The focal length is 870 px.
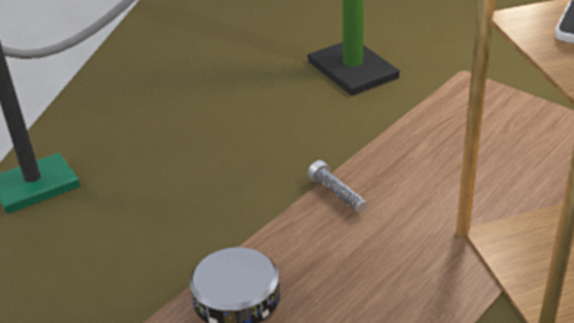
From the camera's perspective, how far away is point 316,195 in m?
0.98

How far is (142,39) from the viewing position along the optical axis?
128.2cm

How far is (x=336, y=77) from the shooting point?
1.15 meters

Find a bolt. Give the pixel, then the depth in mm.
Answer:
(335, 185), 963 mm

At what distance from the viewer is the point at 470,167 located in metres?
0.85

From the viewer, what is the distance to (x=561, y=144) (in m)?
1.03

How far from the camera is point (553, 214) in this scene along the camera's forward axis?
924 millimetres

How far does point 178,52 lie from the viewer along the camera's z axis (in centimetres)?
124.8

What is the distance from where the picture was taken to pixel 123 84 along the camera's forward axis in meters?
1.19
